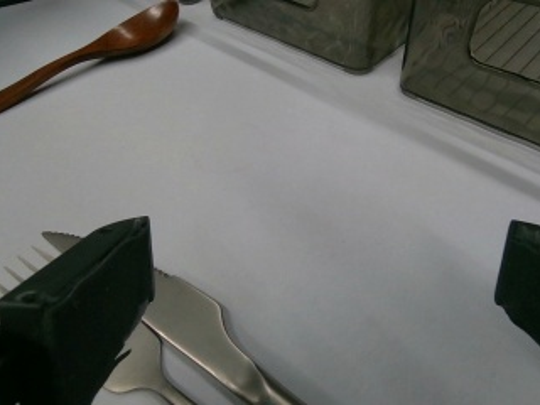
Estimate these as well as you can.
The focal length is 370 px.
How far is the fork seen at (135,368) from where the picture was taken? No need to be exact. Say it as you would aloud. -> Thirteen centimetres.
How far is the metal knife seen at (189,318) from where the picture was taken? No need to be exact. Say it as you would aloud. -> Fourteen centimetres.
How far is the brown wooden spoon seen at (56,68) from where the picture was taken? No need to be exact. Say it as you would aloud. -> Twenty-five centimetres.
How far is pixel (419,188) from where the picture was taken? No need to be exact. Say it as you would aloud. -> Sixteen centimetres.
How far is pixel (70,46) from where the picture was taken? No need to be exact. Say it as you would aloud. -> Twenty-nine centimetres.
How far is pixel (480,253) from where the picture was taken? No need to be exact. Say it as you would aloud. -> Fourteen centimetres.
